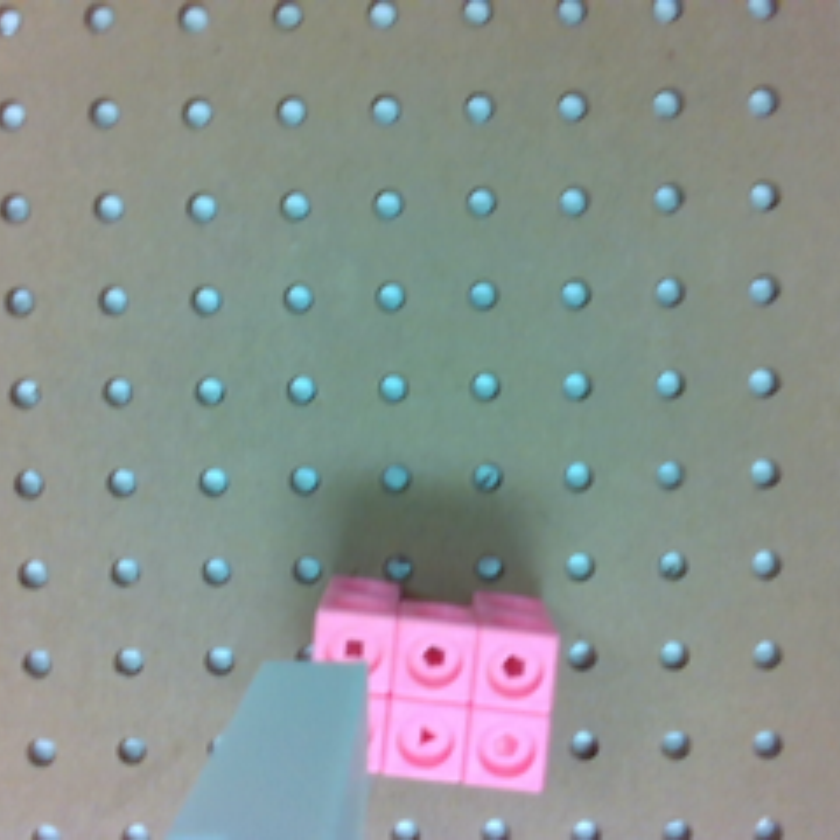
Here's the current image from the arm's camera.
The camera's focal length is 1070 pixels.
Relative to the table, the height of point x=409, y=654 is 1.6 inches.
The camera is 11.6 inches above the table.
